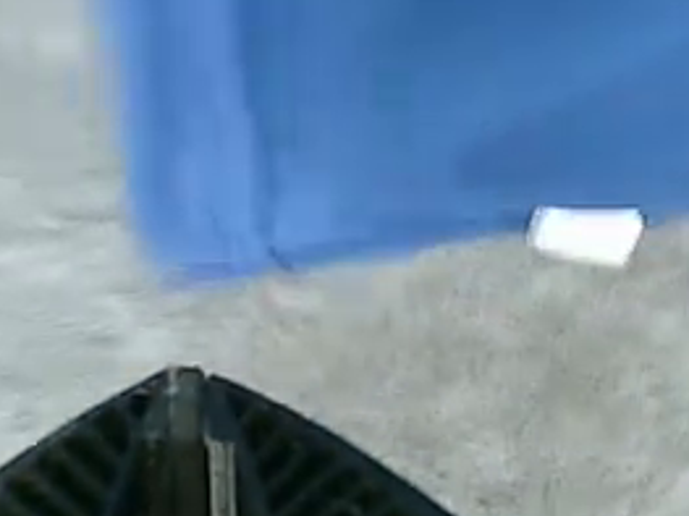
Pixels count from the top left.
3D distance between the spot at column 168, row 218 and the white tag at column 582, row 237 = 0.064 m
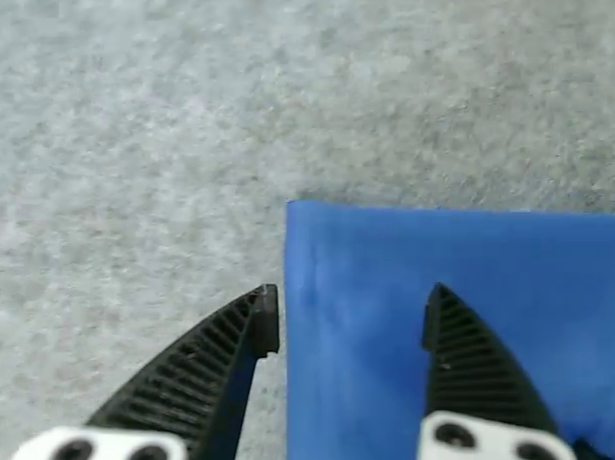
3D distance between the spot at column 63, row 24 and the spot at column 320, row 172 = 0.098 m
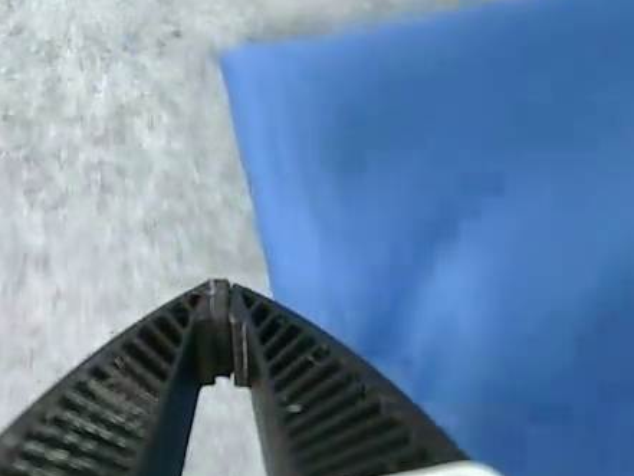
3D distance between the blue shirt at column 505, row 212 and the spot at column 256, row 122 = 0.065 m
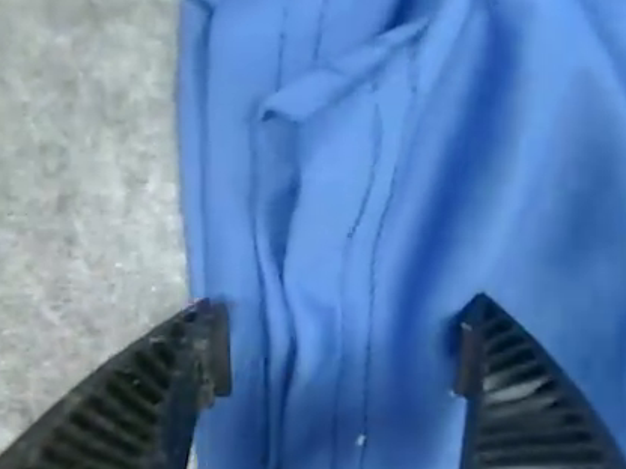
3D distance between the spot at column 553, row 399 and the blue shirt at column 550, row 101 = 0.045 m
